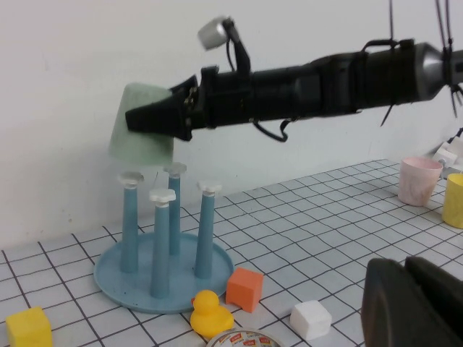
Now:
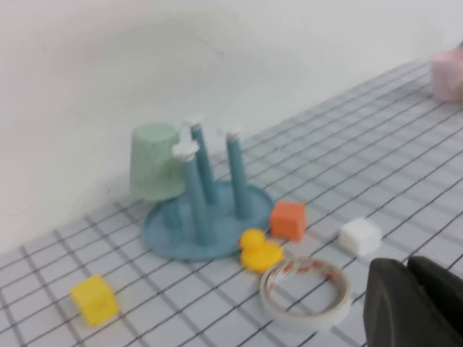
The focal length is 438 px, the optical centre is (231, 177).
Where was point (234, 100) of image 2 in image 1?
[214, 158]
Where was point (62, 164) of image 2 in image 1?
[30, 184]
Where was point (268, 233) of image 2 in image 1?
[221, 297]
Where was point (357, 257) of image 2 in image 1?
[304, 339]
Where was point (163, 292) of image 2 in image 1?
[103, 339]
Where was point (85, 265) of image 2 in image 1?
[27, 294]
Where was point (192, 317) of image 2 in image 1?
out of view
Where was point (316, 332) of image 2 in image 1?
out of view
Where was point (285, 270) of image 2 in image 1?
[232, 340]
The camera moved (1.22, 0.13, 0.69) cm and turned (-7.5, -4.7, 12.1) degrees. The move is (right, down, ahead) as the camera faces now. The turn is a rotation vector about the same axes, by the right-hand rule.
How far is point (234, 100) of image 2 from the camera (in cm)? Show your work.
Same point in image 1: (214, 158)
Lens distortion: small
With the camera's turn undone = (214, 158) rotated by (7.5, 4.7, -12.1) degrees = (240, 101)
Parallax in x = 240 - 234 = 6 px, too small to triangulate
Depth by eye ≈ 83.7 cm
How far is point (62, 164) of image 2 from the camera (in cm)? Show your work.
Same point in image 1: (30, 184)
Lens distortion: small
With the camera's turn undone = (30, 184) rotated by (7.5, 4.7, -12.1) degrees = (71, 165)
Parallax in x = 71 - 62 = 9 px, too small to triangulate
Depth by eye ≈ 65.7 cm
